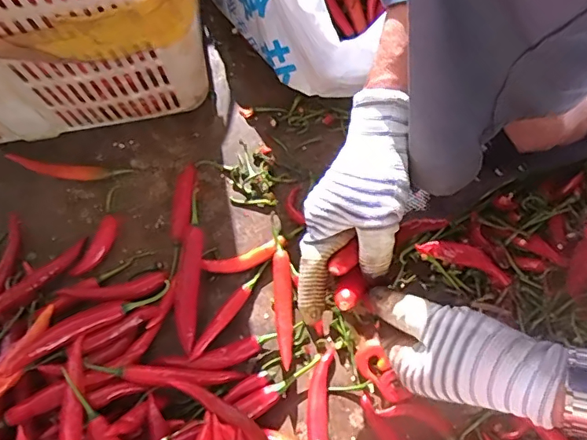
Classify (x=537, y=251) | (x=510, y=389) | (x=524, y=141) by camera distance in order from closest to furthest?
(x=510, y=389) → (x=524, y=141) → (x=537, y=251)

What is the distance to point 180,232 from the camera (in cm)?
54.2

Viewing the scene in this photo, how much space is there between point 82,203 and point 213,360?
9.33 inches

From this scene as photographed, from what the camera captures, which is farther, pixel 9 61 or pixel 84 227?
pixel 84 227

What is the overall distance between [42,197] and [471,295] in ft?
1.585

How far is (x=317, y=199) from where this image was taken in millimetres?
381

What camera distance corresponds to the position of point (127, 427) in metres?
0.439

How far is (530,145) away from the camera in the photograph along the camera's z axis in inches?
17.57

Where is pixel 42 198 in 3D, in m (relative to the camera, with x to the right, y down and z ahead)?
(-0.285, -0.025, 0.582)

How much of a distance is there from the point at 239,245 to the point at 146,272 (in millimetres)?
102

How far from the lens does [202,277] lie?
0.533 meters

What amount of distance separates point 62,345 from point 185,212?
0.576 ft

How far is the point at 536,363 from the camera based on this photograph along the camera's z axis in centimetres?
31.3

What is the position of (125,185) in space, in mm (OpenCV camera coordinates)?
(-193, -40, 585)

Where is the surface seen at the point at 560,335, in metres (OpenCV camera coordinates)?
(0.257, 0.111, 0.485)

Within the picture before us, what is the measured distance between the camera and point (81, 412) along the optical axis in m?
0.439

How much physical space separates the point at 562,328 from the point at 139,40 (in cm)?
47.6

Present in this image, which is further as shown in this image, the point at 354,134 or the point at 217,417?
the point at 217,417

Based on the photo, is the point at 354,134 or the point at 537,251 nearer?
the point at 354,134

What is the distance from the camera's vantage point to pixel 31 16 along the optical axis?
40.2 centimetres

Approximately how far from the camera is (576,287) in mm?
477

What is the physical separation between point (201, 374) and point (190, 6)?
0.341 metres

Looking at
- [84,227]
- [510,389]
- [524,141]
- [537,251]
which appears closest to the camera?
[510,389]
